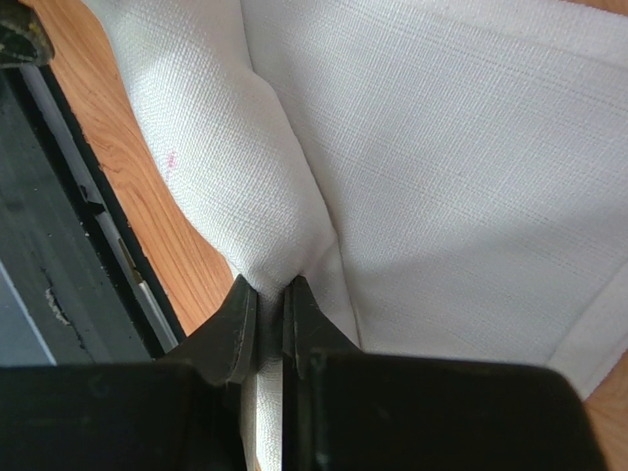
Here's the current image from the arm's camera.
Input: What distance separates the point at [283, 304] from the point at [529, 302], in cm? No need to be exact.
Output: 7 centimeters
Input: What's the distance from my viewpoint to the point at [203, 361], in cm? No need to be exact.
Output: 7 centimeters
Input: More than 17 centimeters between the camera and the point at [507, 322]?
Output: no
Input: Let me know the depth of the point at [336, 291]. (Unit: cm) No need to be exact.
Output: 15 centimeters
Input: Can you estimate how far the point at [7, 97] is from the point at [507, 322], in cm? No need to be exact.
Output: 26 centimeters
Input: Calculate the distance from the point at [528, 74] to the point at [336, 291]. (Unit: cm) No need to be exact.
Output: 9 centimeters
